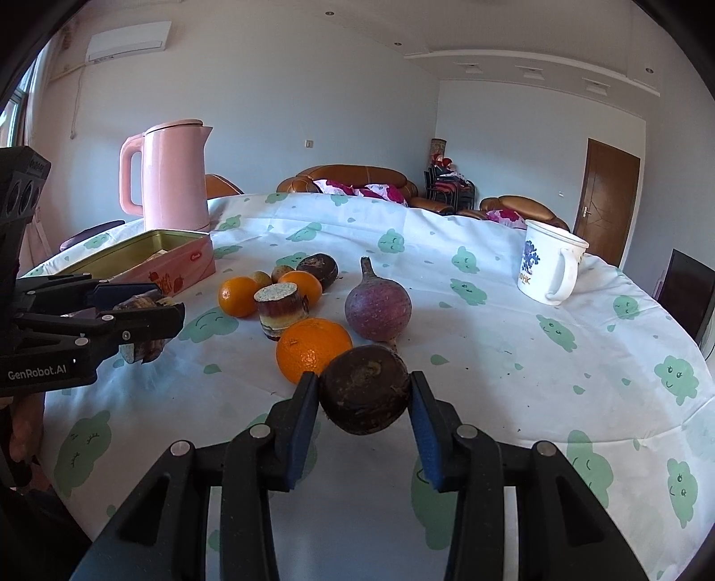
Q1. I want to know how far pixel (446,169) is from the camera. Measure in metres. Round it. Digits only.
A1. 3.7

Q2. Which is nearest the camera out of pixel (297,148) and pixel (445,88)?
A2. pixel (297,148)

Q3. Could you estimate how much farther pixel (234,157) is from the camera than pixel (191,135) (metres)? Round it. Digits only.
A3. 1.8

